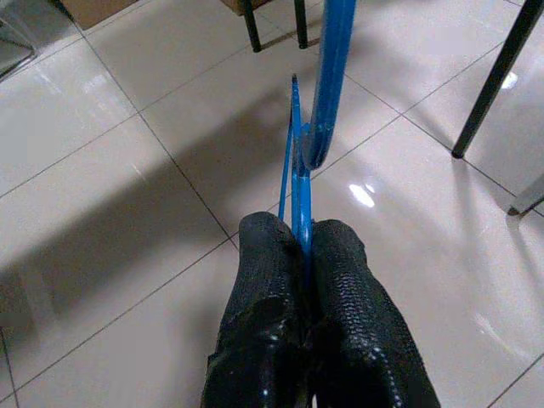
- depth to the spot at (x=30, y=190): 0.996 m
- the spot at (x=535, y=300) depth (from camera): 0.675 m
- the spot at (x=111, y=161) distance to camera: 1.008 m
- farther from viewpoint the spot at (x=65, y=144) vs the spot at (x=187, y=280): The spot at (x=65, y=144)
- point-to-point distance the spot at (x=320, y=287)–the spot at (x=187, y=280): 0.786 m
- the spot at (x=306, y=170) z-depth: 0.093 m
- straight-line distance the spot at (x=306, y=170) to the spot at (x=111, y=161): 1.037 m
